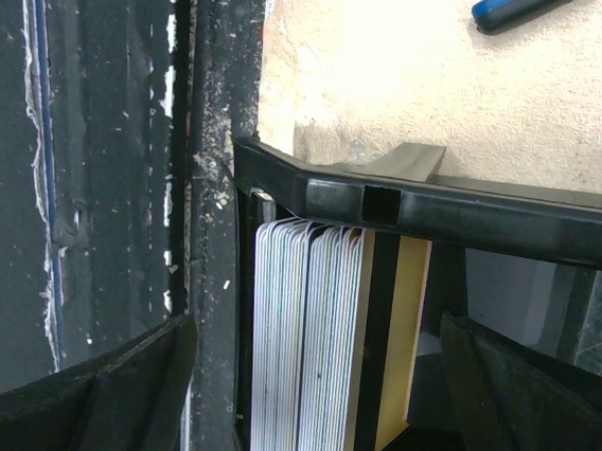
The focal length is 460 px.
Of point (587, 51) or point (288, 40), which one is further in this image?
point (288, 40)

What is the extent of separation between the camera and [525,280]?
6.04 inches

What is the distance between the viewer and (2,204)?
0.221m

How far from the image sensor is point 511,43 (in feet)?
0.456

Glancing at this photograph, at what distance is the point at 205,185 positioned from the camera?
210 mm

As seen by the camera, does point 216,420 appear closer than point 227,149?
No

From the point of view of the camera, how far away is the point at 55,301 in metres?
0.228

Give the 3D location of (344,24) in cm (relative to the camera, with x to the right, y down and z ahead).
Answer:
(1.5, -6.8, 15.5)

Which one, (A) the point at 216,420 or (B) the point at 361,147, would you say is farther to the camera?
(A) the point at 216,420

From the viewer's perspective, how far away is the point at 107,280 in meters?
0.216

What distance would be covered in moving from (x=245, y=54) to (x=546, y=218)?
147mm

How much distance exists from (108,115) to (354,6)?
4.28 inches

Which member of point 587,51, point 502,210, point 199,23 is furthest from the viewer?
point 199,23

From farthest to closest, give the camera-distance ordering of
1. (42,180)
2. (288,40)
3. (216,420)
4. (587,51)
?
1. (216,420)
2. (42,180)
3. (288,40)
4. (587,51)

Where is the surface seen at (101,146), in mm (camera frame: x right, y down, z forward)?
(-84, -33, 198)

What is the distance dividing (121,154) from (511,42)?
15.4 cm

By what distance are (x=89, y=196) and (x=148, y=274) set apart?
0.141 feet

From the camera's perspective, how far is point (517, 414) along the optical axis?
0.281ft

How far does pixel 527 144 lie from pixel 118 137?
15.7 centimetres

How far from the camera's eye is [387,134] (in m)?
0.159

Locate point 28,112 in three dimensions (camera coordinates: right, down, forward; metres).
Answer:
(-0.117, -0.049, 0.202)

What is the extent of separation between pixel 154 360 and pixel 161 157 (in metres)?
0.102

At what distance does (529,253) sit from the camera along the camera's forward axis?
7.7 centimetres
